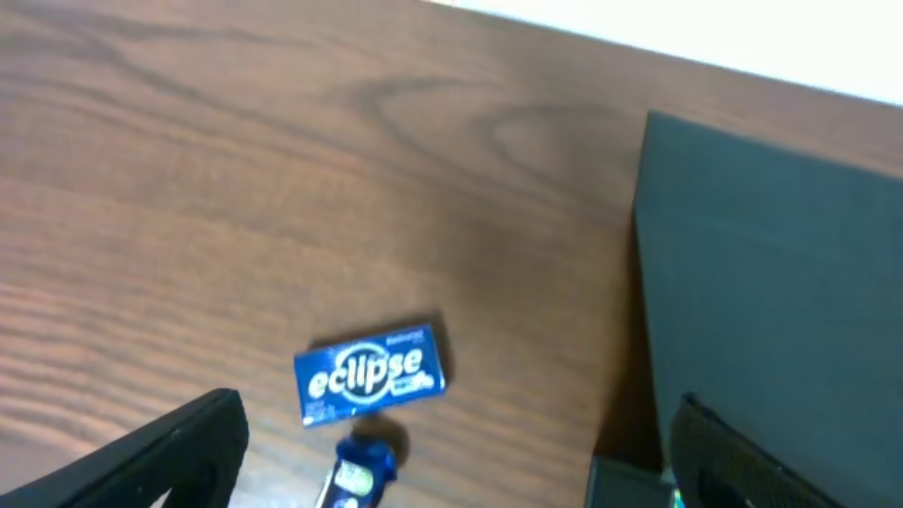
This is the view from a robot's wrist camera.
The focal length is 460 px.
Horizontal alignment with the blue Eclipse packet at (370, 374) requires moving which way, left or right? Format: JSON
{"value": "left"}
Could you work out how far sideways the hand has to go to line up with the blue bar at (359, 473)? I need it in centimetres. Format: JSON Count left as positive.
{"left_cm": 4.8}
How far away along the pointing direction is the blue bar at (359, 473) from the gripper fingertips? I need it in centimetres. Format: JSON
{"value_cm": 8.6}
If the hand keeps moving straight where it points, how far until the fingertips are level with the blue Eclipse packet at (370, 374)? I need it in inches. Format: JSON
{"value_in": 4.8}
